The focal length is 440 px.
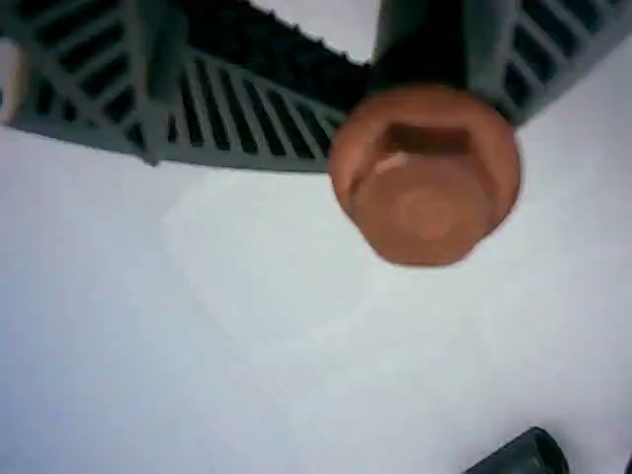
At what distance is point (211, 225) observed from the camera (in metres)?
0.205

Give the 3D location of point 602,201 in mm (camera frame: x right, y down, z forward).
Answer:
(144, -18, 225)

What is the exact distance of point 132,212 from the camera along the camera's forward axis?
0.203 meters

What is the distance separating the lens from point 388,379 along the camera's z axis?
201 mm

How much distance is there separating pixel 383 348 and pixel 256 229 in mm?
80

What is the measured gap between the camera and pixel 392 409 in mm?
199

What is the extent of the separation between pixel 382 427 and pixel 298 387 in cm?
4.1

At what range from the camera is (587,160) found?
0.228m

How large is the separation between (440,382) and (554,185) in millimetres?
113

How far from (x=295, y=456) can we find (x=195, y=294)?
3.24 inches

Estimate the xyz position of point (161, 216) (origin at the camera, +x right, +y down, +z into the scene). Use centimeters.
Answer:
(-7.0, -0.9, 20.4)

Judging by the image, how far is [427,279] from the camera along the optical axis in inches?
8.27

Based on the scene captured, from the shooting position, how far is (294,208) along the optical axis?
8.25 inches

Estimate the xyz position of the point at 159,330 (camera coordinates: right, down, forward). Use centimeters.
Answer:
(-6.8, 4.1, 19.5)

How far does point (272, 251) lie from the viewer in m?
0.205

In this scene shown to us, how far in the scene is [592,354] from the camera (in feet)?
0.693

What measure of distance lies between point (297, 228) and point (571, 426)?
0.509ft

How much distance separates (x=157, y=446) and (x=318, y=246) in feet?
0.359
